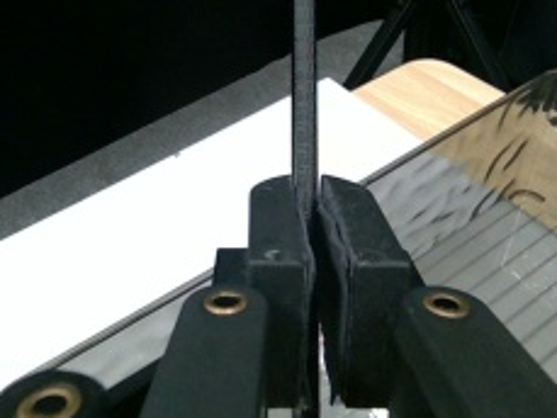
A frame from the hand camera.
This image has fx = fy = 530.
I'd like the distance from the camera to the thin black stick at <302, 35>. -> Looks like 10.8 centimetres.
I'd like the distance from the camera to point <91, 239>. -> Looks like 29.4 centimetres.
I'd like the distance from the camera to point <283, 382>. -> Looks like 7.8 centimetres.
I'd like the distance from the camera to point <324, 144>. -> Looks like 33.0 centimetres.
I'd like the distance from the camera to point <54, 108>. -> Looks like 113.8 centimetres.
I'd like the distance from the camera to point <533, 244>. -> Looks like 26.3 centimetres.
